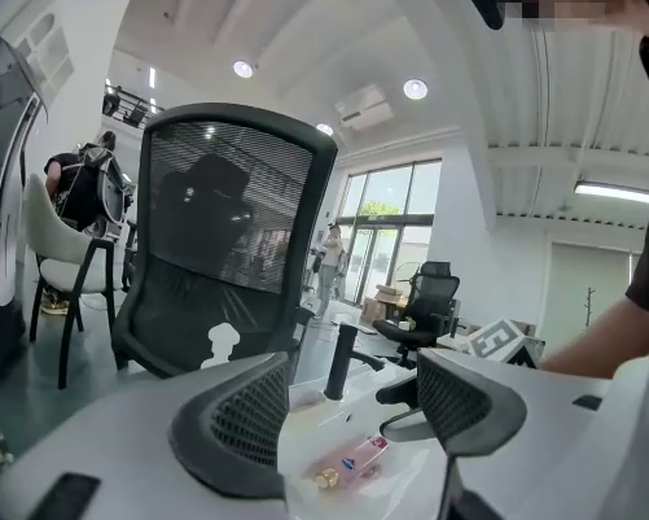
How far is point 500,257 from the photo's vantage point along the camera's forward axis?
267.2 centimetres

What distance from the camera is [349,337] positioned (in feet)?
1.294

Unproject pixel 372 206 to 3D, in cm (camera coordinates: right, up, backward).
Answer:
(138.2, 157.1, -548.8)

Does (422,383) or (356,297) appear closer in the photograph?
(422,383)

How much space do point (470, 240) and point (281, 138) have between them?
4028 millimetres

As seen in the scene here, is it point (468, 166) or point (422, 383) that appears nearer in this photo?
point (422, 383)

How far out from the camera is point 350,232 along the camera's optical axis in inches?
230.62

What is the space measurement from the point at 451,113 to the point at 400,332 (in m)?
4.874

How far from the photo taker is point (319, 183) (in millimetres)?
327

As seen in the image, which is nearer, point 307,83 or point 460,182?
point 460,182

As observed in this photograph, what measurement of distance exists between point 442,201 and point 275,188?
4423 millimetres

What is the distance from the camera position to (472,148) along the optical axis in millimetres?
1489

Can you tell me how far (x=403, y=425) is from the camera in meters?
0.157

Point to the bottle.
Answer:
[349,462]

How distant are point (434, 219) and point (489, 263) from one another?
58.09 inches

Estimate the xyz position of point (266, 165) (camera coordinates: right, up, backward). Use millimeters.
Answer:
(-105, 164, -322)

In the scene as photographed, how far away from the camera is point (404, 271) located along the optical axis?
168.94 inches

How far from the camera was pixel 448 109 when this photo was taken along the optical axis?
127.09 inches
